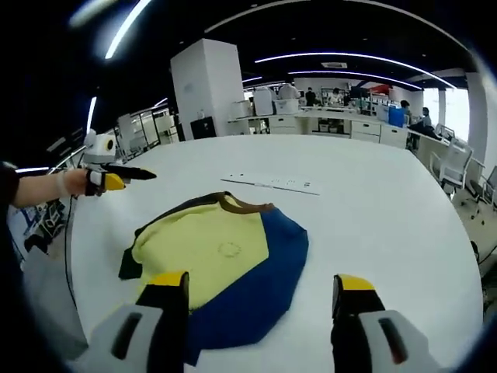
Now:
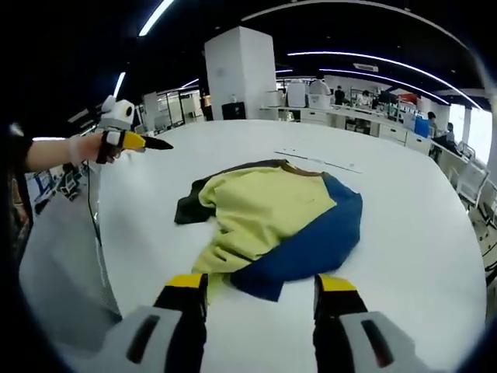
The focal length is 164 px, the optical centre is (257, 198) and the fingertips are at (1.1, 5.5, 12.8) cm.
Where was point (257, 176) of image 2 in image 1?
[192, 218]
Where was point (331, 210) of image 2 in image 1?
[260, 265]
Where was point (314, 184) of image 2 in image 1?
[249, 225]
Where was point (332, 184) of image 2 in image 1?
[273, 221]
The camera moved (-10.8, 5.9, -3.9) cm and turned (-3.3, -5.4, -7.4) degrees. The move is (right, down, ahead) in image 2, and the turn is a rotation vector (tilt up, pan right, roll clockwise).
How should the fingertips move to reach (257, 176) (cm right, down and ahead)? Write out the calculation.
Match in image 1: (192, 218)
Lens distortion: too large to triangulate
Estimated depth ~ 34.4 cm
Right of the camera = (x - centre x) * depth / focal length = (257 - 257) * 34.4 / 164 = 0.0 cm
Down from the camera = (y - centre y) * depth / focal length = (176 - 198) * 34.4 / 164 = -4.6 cm
From the fingertips = (right, down, depth) - fingertips = (0.0, -4.6, 34.4) - (1.1, 5.5, 12.8) = (-1.1, -10.1, 21.6) cm
If I closed now, would that point be between the fingertips? no
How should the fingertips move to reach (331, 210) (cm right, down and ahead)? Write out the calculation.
Match in image 1: (260, 265)
Lens distortion: too large to triangulate
Estimated depth ~ 23.6 cm
Right of the camera ~ 11.4 cm
Down from the camera ~ 1.9 cm
From the fingertips = (right, down, depth) - fingertips = (11.4, 1.9, 23.6) - (1.1, 5.5, 12.8) = (10.3, -3.6, 10.8) cm
If I closed now, would that point be between the fingertips? no
